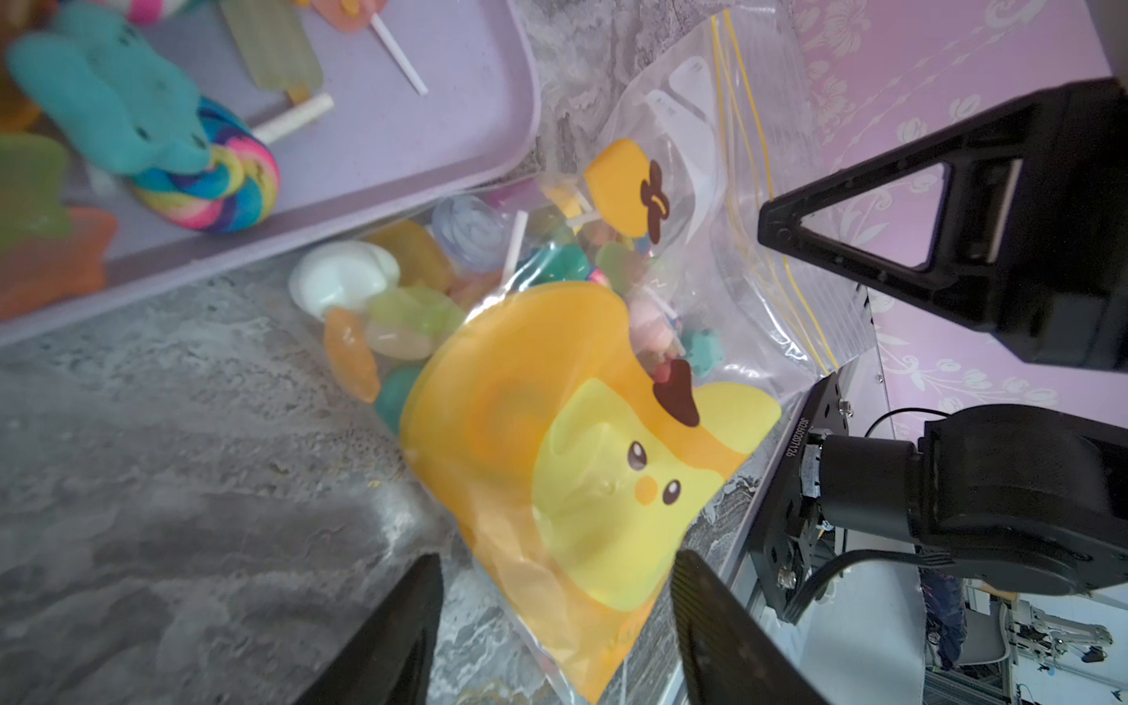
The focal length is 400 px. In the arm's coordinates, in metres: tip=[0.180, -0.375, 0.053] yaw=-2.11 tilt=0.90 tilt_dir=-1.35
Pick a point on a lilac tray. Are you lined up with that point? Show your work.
Lilac tray: pixel (397, 148)
Where the gripper would land if lowered straight down: (536, 559)
Offset right in the image ≈ -0.029 m
Offset up in the image ≈ 0.105 m
Image right, in the arm's axes = (cos(yaw), sin(yaw)) = (cos(-2.11), sin(-2.11)) = (-0.513, -0.858)
Image up, in the arm's axes = (-sin(yaw), cos(yaw)) = (0.858, -0.513)
Move = offset right × image right + offset up × image up = -0.029 × (-0.513, -0.858) + 0.105 × (0.858, -0.513) = (0.105, -0.029) m
Target = tip + move = (0.180, -0.375) + (0.105, -0.029) = (0.285, -0.404) m
Length of the move = √(0.105² + (-0.029)²) = 0.109 m
Lined up (within 0.02 m)? 0.109 ≥ 0.02, so no
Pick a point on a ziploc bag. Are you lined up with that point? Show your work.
Ziploc bag: pixel (581, 356)
Where the gripper would land if lowered straight down: (536, 559)
Offset right in the image ≈ 0.005 m
Offset up in the image ≈ 0.048 m
Image right, in the arm's axes = (cos(yaw), sin(yaw)) = (cos(-2.11), sin(-2.11)) = (-0.513, -0.858)
Image up, in the arm's axes = (-sin(yaw), cos(yaw)) = (0.858, -0.513)
Move = offset right × image right + offset up × image up = 0.005 × (-0.513, -0.858) + 0.048 × (0.858, -0.513) = (0.039, -0.029) m
Target = tip + move = (0.180, -0.375) + (0.039, -0.029) = (0.219, -0.404) m
Length of the move = √(0.039² + (-0.029)²) = 0.049 m
Lined up (within 0.02 m)? 0.049 ≥ 0.02, so no
